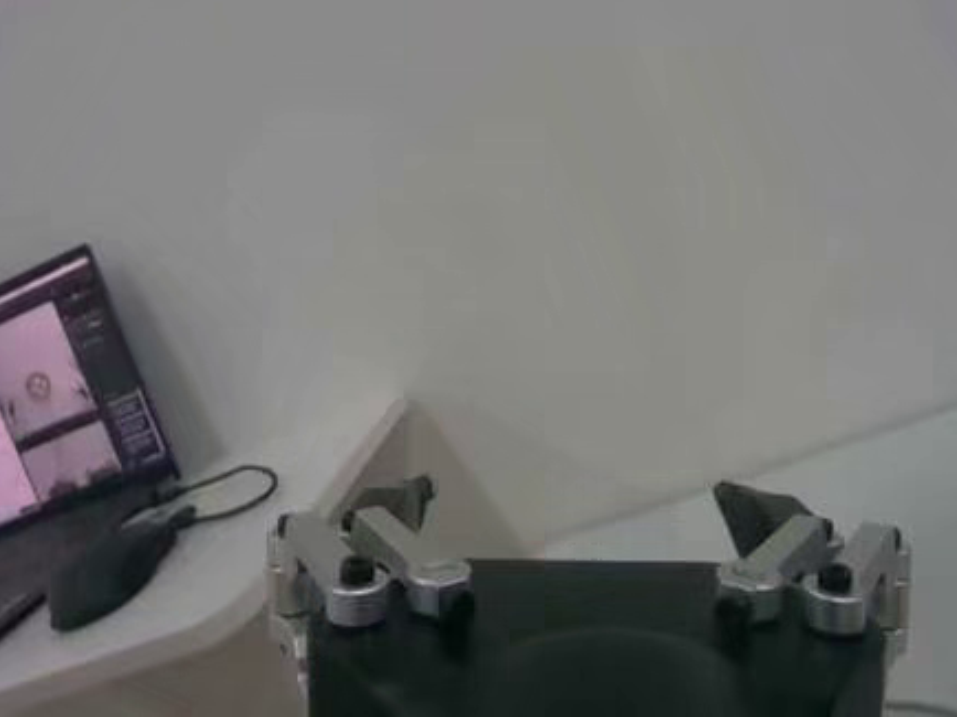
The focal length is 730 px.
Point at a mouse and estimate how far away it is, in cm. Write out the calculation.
Location: (100, 581)
Edge pixels: (51, 617), (191, 510)
Size in pixels = √((191 − 51)² + (617 − 510)²) = 176 px
True size ≈ 12.4 cm
Distance = focal length × true size ÷ size in pixels = 730 × 12.4 ÷ 176 = 51.4 cm
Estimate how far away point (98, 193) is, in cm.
71.0
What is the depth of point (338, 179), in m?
0.68
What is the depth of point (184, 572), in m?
0.48
